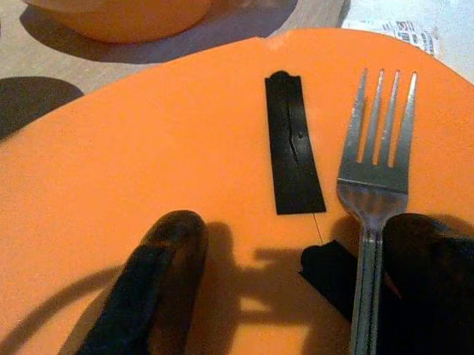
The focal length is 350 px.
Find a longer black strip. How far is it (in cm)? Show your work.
Pixel: (298, 191)
Opposite edges: (271, 145), (309, 140)
Size in the image = √((309 - 271)² + (145 - 140)²) = 38 px
Actual size ≈ 1.4 cm
Distance = focal length · actual size / size in the image = 350 · 1.4 / 38 = 12.9 cm
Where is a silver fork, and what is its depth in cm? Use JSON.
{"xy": [372, 191], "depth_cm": 11.3}
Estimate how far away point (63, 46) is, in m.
0.196
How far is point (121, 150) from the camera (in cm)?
12.9
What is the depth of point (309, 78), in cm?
14.3
